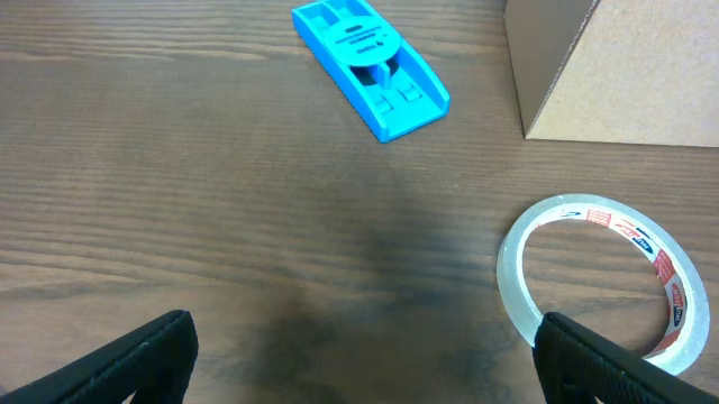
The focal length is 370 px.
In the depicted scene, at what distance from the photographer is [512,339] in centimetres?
17.1

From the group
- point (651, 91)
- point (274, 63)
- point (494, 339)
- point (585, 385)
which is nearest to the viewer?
point (585, 385)

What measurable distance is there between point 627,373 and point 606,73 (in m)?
0.17

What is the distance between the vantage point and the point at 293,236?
0.667ft

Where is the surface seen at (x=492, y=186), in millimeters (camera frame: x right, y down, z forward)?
(77, -9, 215)

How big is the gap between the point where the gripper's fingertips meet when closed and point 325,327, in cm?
8.8

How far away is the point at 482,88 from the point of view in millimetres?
256

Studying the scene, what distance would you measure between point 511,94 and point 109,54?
31.5 centimetres

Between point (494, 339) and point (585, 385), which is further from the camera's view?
point (494, 339)

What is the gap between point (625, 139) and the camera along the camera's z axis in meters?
0.23

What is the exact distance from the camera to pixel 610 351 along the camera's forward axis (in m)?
0.07

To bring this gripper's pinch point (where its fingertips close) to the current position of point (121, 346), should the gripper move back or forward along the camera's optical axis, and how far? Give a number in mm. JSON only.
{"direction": "back", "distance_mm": 22}

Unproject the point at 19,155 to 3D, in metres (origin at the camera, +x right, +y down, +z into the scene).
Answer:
(-0.229, -0.032, 0.241)

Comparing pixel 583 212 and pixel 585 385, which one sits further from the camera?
pixel 583 212

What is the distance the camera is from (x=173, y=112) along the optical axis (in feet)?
0.84

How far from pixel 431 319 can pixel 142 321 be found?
0.14 m

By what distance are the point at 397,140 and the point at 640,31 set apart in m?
0.13

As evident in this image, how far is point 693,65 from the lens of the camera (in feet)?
0.58

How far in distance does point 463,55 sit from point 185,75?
21.1 cm

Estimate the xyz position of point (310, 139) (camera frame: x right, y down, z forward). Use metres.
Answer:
(-0.034, -0.041, 0.238)

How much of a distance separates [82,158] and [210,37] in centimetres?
13.6

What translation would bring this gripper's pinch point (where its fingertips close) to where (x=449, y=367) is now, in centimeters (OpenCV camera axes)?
(4.1, 4.2, 7.1)

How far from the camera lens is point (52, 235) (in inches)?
8.24

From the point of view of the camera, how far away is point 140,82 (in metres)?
0.27

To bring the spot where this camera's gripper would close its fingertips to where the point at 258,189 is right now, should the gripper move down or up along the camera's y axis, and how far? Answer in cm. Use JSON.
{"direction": "up", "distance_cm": 4.2}

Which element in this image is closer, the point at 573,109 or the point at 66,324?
the point at 66,324

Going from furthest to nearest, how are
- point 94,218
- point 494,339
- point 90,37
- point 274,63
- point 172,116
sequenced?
1. point 90,37
2. point 274,63
3. point 172,116
4. point 94,218
5. point 494,339
